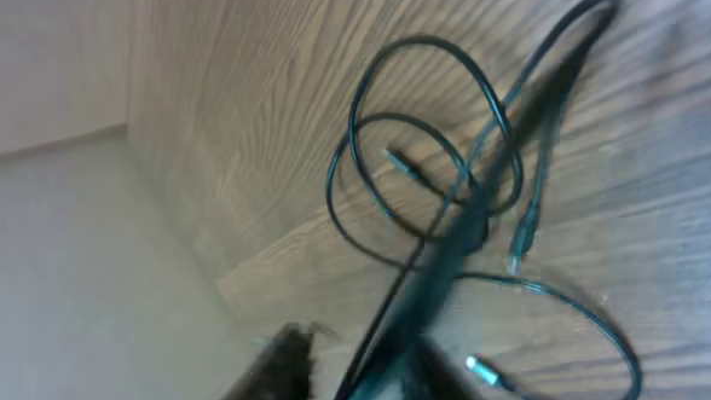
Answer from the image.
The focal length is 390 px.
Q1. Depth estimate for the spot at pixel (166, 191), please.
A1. 82.2 centimetres

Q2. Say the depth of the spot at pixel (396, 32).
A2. 24.6 centimetres

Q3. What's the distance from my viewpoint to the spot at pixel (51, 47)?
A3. 53.3 centimetres

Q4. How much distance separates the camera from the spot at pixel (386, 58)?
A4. 26.1 centimetres

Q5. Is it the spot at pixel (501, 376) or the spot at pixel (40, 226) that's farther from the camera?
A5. The spot at pixel (40, 226)

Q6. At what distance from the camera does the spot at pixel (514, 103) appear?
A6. 21.0 centimetres

